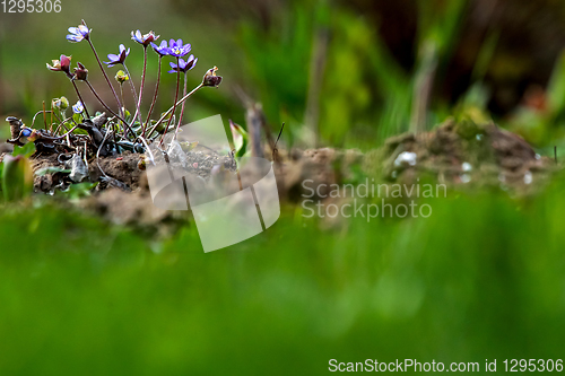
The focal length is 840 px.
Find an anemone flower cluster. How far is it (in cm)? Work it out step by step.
Location: (119, 111)
Edges: (46, 66), (216, 86)
Size in pixels = sqrt((216 - 46)**2 + (86 - 66)**2) = 171 px
True size ~ 15.5 cm
Distance = focal length * true size / size in pixels = 840 * 15.5 / 171 = 76.1 cm
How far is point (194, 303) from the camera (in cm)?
50.7
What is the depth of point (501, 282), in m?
0.51
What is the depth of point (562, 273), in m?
0.51
